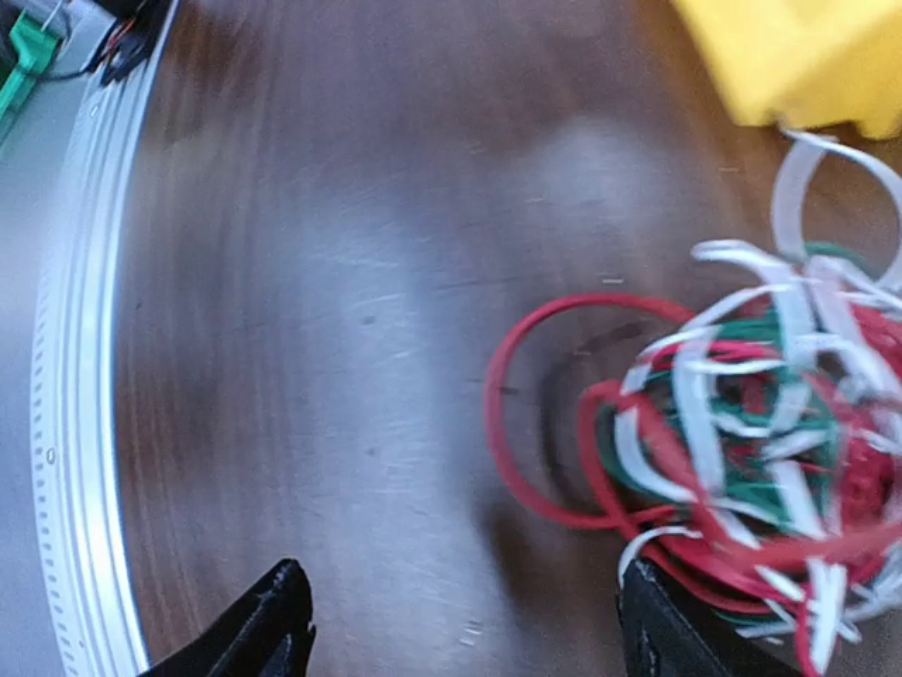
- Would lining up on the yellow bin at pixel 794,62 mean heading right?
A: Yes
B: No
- A
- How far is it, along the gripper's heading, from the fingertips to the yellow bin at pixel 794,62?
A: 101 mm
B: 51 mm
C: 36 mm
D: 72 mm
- C
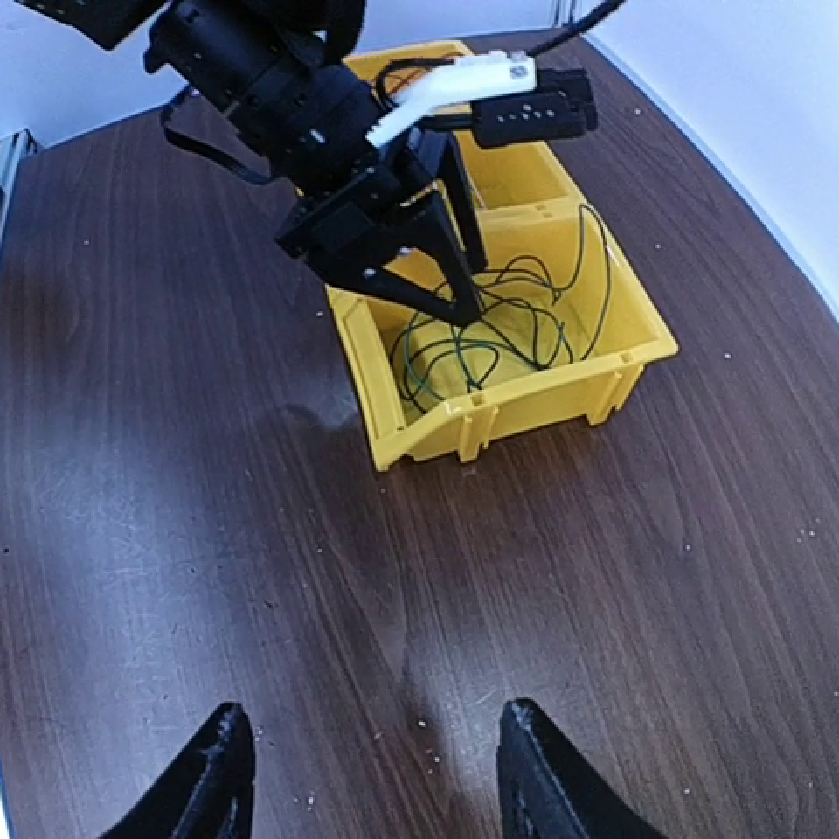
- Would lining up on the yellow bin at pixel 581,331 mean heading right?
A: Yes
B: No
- A
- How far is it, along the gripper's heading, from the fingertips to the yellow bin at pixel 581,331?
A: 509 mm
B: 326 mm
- B
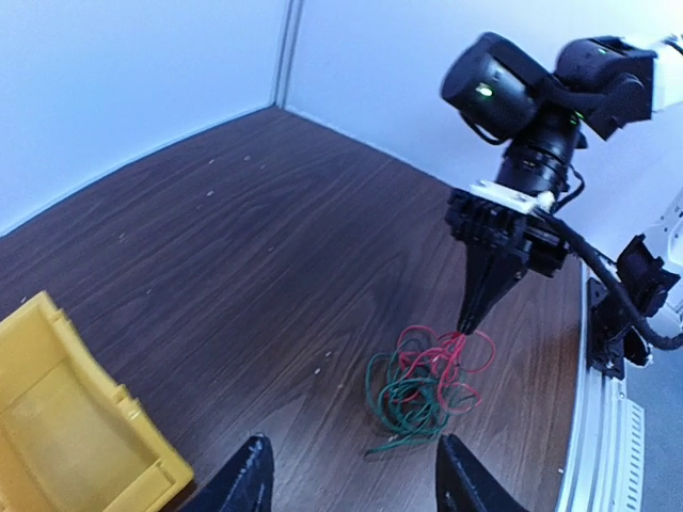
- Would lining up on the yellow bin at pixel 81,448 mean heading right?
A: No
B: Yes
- A
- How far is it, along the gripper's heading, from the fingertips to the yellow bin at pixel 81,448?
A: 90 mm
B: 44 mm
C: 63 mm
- C
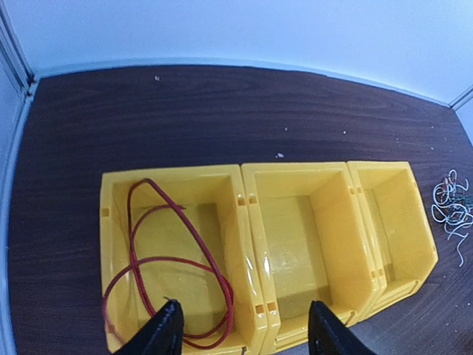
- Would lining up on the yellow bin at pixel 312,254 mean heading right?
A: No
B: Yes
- B
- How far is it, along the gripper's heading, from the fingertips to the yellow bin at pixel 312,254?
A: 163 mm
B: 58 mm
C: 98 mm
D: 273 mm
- A
